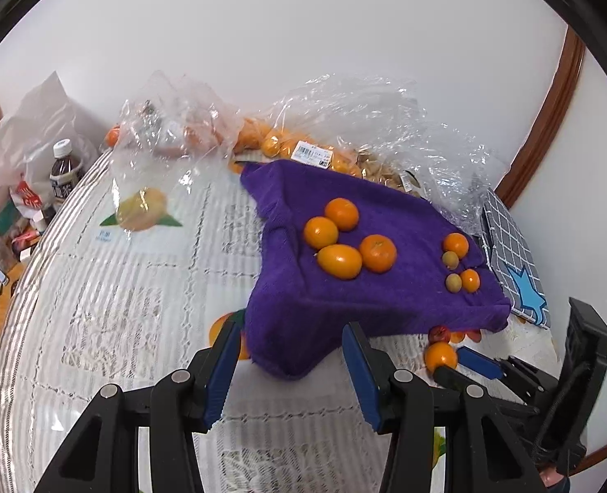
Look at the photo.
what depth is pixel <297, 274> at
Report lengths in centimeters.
Around 19.4 cm.
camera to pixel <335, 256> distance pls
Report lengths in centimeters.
About 22.9 cm.
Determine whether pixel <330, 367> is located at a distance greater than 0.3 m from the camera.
no
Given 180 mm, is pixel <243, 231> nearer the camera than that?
no
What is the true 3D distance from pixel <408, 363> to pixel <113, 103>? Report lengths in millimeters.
Best guess: 620 mm.
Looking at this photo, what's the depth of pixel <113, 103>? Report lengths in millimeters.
The depth is 328 mm.
